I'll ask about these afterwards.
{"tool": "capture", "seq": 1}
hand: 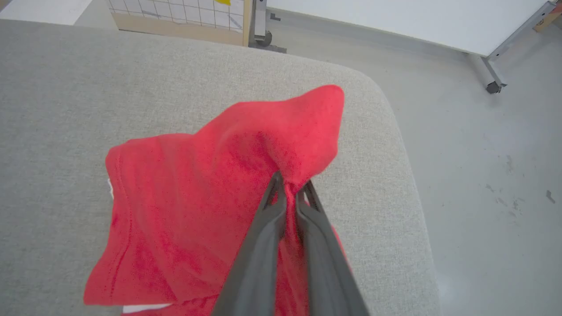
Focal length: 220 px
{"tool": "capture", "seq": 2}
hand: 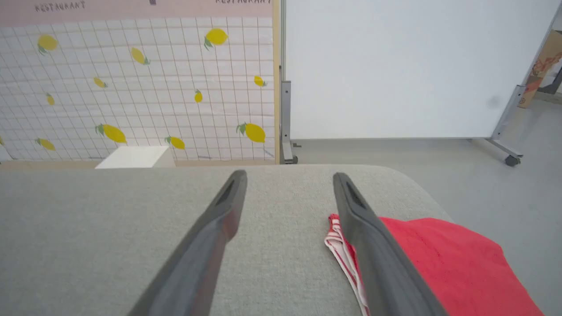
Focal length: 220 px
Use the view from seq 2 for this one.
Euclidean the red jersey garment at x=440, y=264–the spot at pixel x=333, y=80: 0.861 metres
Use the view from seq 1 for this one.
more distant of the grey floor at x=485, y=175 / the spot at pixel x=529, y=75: the spot at pixel x=529, y=75
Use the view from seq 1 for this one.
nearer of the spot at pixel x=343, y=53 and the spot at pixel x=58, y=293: the spot at pixel x=58, y=293
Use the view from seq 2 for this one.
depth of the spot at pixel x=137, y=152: 0.901 metres
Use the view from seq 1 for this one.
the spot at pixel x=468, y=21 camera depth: 0.887 metres
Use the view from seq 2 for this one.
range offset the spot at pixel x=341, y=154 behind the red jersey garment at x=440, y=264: 0.898 metres
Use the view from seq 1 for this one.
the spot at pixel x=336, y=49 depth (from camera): 0.942 metres
